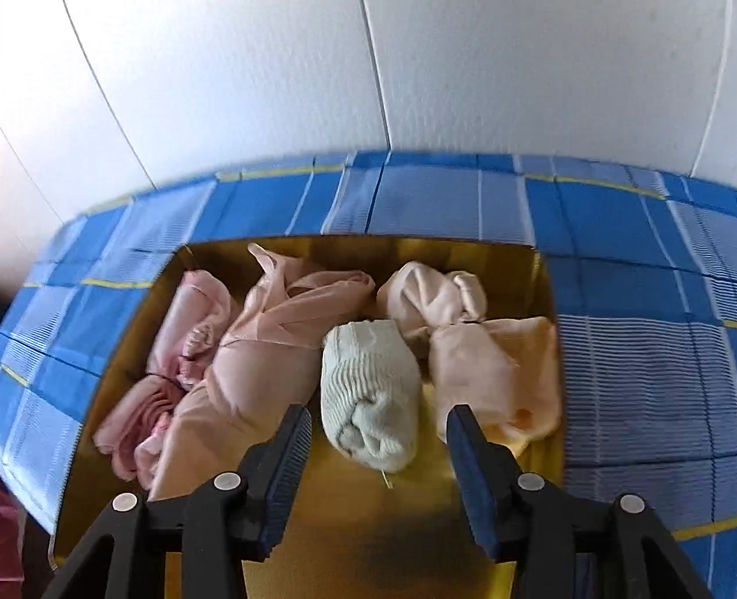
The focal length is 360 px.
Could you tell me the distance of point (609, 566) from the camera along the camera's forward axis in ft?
0.150

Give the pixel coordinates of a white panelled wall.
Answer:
(385, 57)

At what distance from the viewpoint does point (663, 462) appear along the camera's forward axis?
17.3 cm

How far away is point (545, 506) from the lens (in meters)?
0.062

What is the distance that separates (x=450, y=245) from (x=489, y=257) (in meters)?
0.030

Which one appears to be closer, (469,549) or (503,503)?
(503,503)

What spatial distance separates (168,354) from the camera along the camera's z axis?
0.819 ft

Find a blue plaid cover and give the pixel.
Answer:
[676, 348]

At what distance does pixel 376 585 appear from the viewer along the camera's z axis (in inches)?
6.87

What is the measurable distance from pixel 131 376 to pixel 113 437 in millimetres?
58

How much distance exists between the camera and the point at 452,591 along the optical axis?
6.41 inches

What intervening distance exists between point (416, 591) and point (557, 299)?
0.818 feet

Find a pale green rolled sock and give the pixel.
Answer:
[371, 394]

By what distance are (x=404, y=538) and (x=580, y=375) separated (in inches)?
6.79

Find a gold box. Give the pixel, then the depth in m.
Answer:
(362, 551), 0.191 m

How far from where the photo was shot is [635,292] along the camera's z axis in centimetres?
26.0

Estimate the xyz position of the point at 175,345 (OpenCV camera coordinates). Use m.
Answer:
(-0.154, 0.035, 0.253)

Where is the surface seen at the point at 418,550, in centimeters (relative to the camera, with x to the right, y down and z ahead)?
(3.1, 15.9, 18.5)

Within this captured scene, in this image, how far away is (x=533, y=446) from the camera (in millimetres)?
188

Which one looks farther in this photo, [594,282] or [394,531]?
[594,282]

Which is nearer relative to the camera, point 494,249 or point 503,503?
point 503,503
